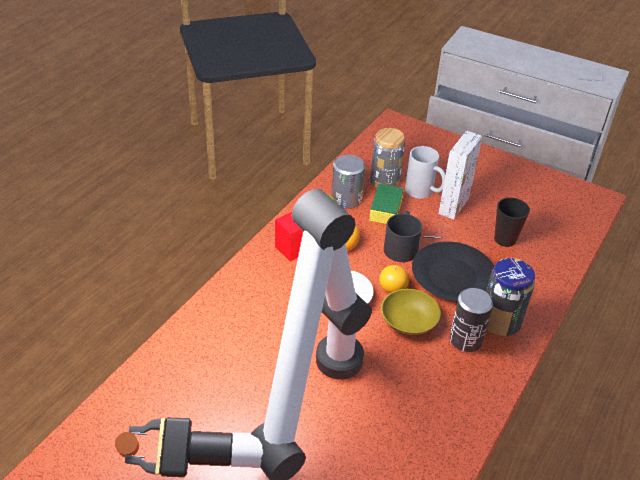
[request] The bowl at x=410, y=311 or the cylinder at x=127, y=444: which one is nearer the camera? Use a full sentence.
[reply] The bowl at x=410, y=311 and the cylinder at x=127, y=444 differ in depth, and the closer of them is the cylinder.
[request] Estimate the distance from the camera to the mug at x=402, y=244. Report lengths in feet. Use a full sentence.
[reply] Seen from the camera, the mug at x=402, y=244 lies at a depth of 5.7 feet.
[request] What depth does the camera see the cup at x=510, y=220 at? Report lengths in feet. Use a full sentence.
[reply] The estimated depth of the cup at x=510, y=220 from the camera is 5.7 feet.
